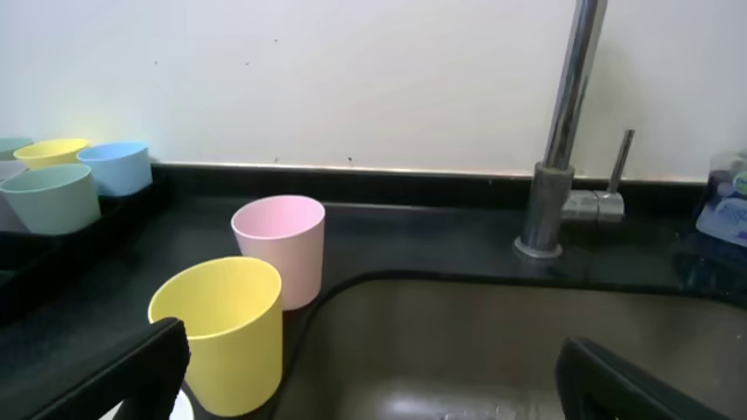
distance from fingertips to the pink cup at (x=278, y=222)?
27.1 centimetres
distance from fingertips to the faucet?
33.5 centimetres
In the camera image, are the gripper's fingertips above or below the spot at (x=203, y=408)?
above
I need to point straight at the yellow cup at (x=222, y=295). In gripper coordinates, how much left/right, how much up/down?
10.8 centimetres to the left, then 10.2 centimetres down
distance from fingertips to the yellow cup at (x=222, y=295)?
20.3 centimetres
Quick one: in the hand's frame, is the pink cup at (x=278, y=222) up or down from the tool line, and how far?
9.8 centimetres down
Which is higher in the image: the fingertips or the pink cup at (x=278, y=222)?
the pink cup at (x=278, y=222)
